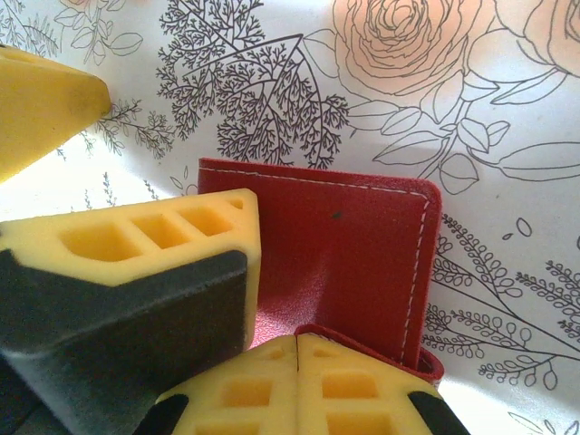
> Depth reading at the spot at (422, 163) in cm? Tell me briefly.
Depth: 9.1 centimeters.
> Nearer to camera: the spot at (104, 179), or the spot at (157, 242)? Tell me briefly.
The spot at (157, 242), it seems.
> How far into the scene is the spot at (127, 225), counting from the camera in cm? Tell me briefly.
6.5 centimeters from the camera.
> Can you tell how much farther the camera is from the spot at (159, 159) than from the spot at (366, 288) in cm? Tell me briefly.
4.8 centimeters farther.
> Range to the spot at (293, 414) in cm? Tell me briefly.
The camera is 5.8 centimeters from the spot at (293, 414).
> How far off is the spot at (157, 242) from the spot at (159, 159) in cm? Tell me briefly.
Best guess: 7.9 centimeters.
